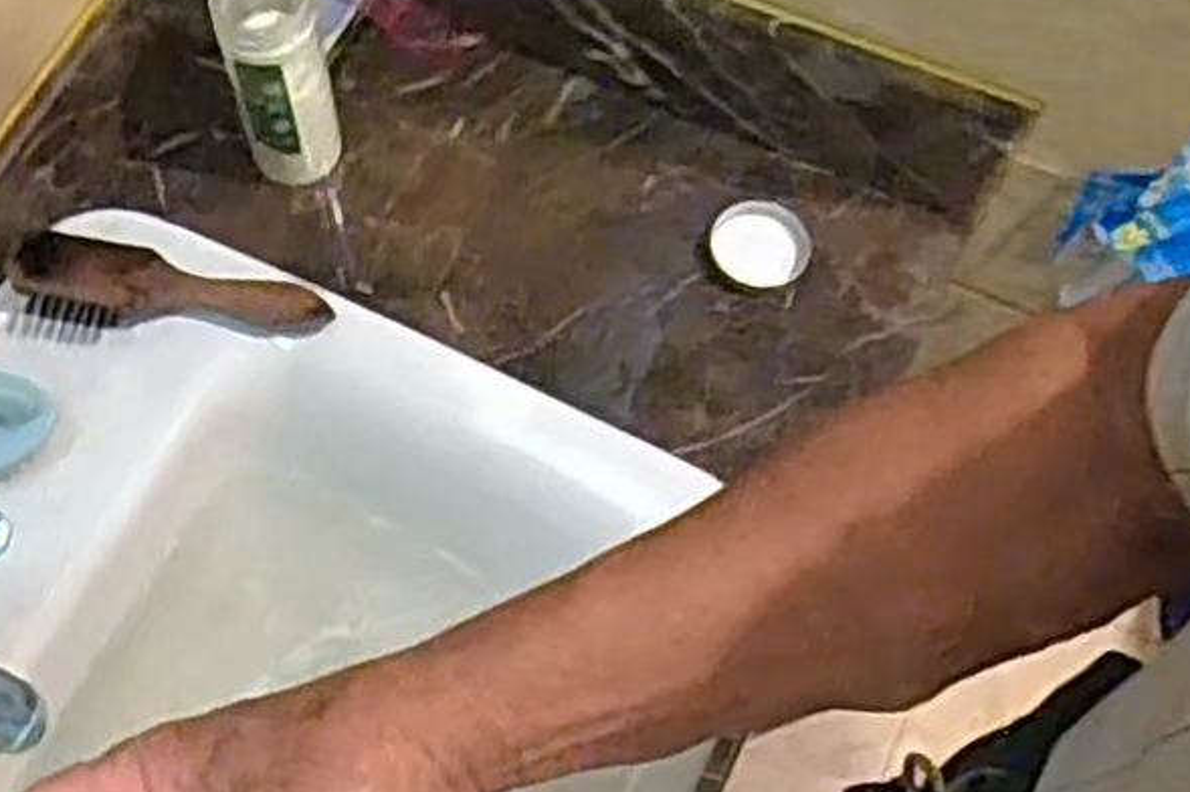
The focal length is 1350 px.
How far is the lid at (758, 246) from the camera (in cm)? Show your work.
Endpoints: (705, 246), (812, 246)
Actual size ~ 6.5 cm
Apparent size = 812 - 705 = 107 px
Depth = focal length * actual size / apparent size = 1350 * 6.5 / 107 = 82.0 cm
